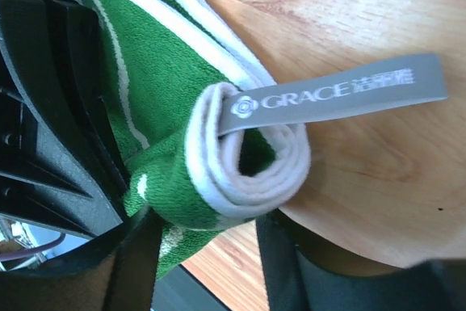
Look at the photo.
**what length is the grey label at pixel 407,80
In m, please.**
0.060

